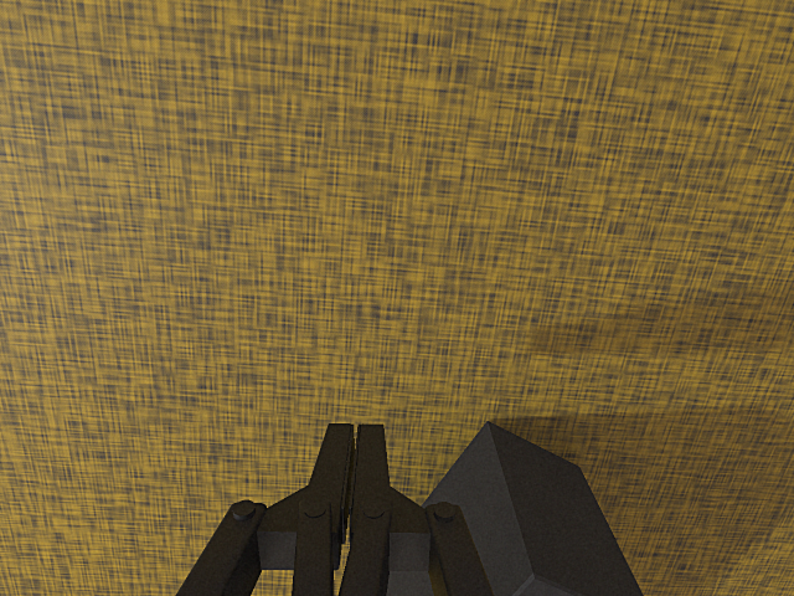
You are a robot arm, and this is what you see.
[request] How far do the arm's fingertips sit from the box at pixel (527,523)?
a. 8.9 cm
b. 5.8 cm
[reply] b
[request] How far do the arm's fingertips sit from the spot at pixel (312,334)?
a. 3.5 cm
b. 2.4 cm
c. 5.1 cm
d. 7.5 cm
[reply] c
[request] How far do the arm's fingertips sit from the spot at pixel (510,330)?
a. 11.7 cm
b. 7.1 cm
c. 19.1 cm
d. 4.4 cm
[reply] b
[request] How far do the arm's fingertips sit from the spot at pixel (163,15)?
a. 12.9 cm
b. 30.4 cm
c. 46.7 cm
d. 19.8 cm
[reply] a
